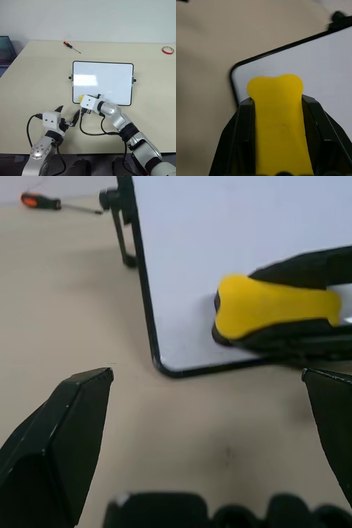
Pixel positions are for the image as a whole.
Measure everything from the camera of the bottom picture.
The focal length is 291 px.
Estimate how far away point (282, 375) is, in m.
0.17
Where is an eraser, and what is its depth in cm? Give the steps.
Position in the image: (273, 307)
Opposite edges: (219, 305), (339, 317)
Size in the image = sqrt((339 - 219)**2 + (317 - 305)**2) = 121 px
Actual size ~ 6.3 cm
Depth = focal length * actual size / size in the image = 291 * 6.3 / 121 = 15.2 cm
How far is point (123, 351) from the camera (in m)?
0.19
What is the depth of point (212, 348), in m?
0.17
